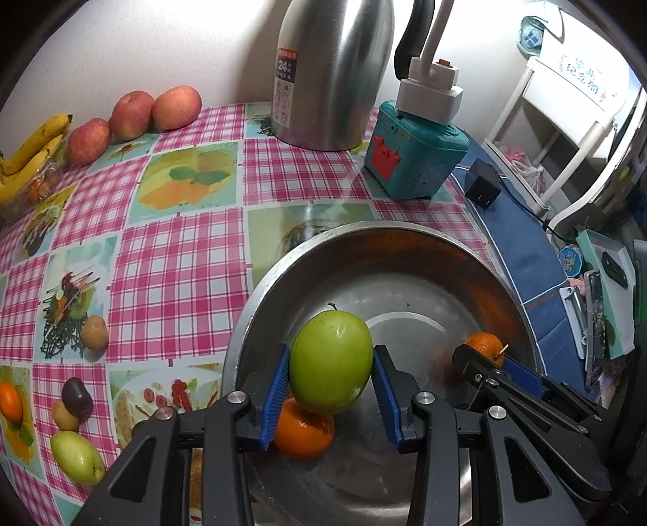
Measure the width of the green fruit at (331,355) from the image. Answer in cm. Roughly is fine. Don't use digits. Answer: Four centimetres.
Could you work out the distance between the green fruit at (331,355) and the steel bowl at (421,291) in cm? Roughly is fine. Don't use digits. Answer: Twelve centimetres.
